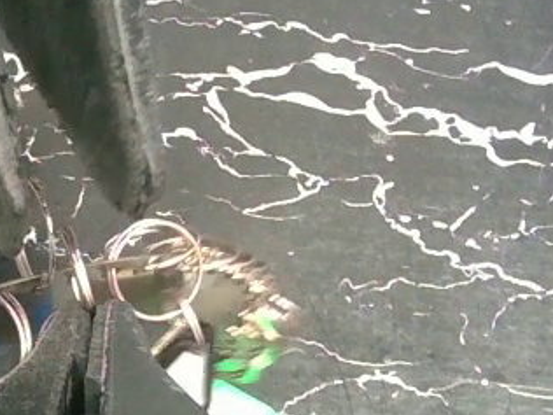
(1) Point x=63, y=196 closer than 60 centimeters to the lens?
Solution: yes
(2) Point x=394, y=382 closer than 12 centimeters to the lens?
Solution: no
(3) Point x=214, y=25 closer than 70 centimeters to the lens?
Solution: yes
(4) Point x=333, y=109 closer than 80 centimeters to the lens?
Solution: yes
